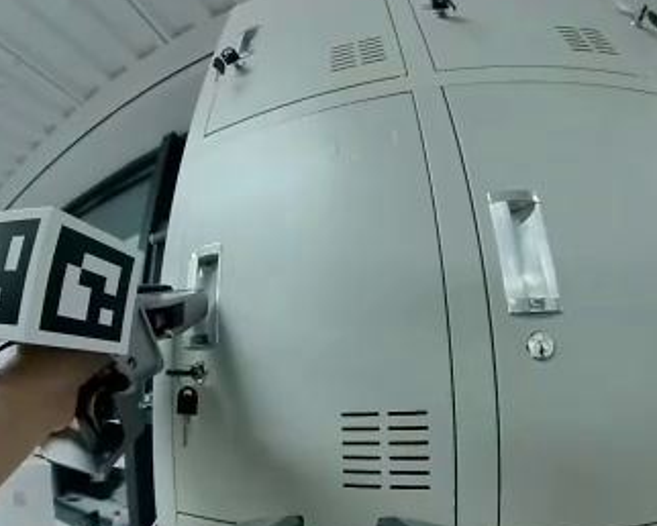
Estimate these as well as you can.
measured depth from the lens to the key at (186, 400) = 23.7cm
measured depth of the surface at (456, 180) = 26.7cm
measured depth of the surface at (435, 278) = 23.5cm
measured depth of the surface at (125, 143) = 182.6cm
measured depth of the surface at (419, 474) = 17.7cm
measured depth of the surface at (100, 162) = 191.6cm
